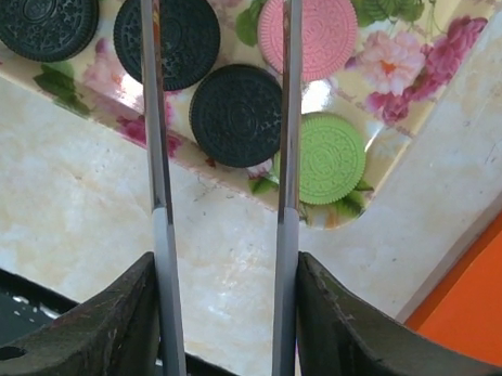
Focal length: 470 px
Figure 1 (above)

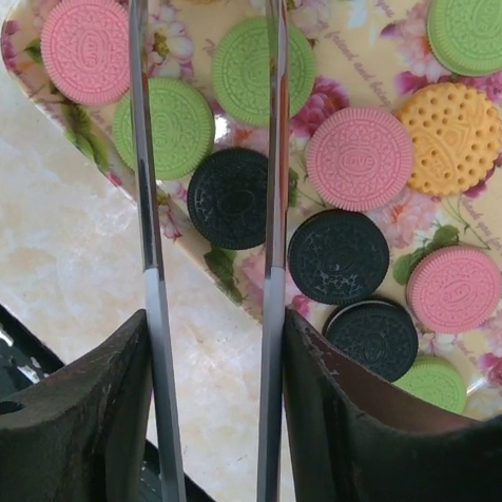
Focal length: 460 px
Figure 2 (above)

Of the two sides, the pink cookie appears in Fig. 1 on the right.
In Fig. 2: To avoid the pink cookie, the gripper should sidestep left.
